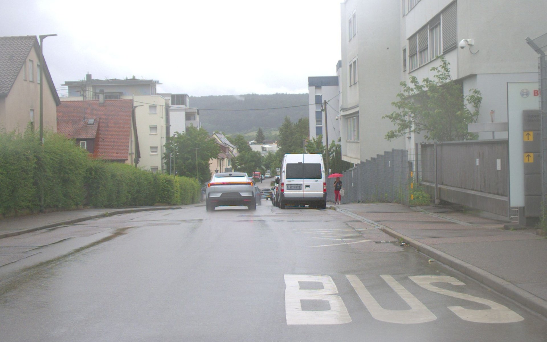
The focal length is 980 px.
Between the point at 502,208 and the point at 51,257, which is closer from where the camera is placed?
the point at 51,257

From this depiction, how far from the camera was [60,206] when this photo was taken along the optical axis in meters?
35.9

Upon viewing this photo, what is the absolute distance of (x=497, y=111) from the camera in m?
37.8

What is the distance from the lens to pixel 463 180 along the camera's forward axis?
108 feet

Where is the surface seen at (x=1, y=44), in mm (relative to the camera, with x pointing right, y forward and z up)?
(-13945, 50388, 6320)

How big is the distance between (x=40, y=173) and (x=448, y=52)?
22261 mm

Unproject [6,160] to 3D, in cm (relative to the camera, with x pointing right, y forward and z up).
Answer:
(-746, 2742, 18)

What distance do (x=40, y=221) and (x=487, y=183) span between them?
1346 cm

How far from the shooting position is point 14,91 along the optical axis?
44978mm

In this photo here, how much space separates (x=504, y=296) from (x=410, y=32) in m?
51.8

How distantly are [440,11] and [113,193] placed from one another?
58.8 ft

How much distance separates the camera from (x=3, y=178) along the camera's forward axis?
2694 cm

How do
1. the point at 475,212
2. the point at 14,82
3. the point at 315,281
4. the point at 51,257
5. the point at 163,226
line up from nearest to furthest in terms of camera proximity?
the point at 315,281, the point at 51,257, the point at 163,226, the point at 475,212, the point at 14,82

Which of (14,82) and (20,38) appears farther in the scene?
(20,38)

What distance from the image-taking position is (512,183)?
26.0 m

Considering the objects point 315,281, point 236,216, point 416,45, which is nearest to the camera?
point 315,281

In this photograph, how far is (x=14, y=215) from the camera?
29.8 meters

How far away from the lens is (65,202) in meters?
37.0

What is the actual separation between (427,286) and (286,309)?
257 centimetres

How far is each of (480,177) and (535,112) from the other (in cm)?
948

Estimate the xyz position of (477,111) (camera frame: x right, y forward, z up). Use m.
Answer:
(8.43, 40.08, 2.29)

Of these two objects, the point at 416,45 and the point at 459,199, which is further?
the point at 416,45

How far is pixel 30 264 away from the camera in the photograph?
1518cm
